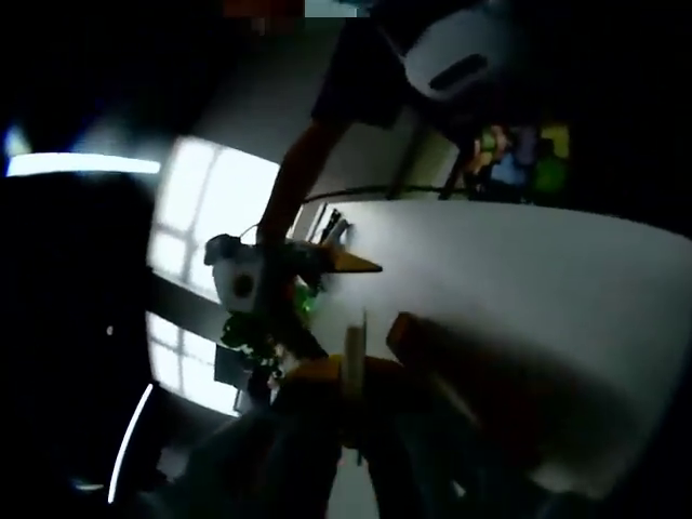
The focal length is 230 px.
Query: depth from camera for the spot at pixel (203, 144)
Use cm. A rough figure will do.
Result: 191 cm.
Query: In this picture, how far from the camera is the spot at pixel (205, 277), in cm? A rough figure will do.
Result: 233 cm.
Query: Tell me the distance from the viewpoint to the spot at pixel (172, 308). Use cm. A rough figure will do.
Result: 226 cm.
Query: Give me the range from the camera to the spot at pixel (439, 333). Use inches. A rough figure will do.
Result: 9 in.
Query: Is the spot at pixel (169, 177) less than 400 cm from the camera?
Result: Yes.
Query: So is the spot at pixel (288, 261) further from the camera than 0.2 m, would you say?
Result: Yes.
